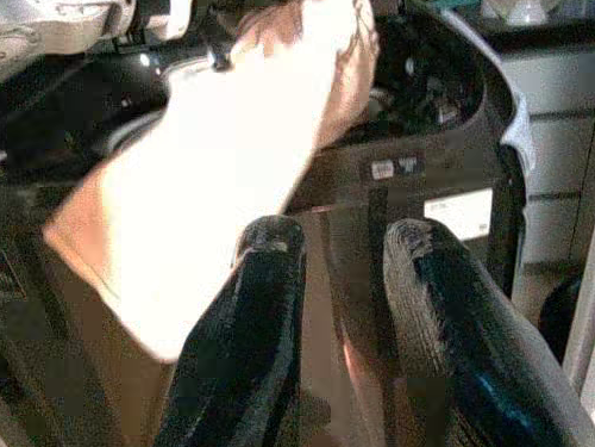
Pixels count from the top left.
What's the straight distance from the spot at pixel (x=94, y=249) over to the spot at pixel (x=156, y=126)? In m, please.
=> 0.114 metres
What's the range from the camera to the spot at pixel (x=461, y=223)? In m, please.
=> 0.397 metres
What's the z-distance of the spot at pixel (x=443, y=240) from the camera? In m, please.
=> 0.082 metres
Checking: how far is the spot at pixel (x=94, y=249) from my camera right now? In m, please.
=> 0.404 metres
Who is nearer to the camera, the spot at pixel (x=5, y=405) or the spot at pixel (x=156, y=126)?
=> The spot at pixel (x=156, y=126)
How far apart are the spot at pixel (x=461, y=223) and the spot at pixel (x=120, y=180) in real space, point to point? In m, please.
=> 0.283 metres
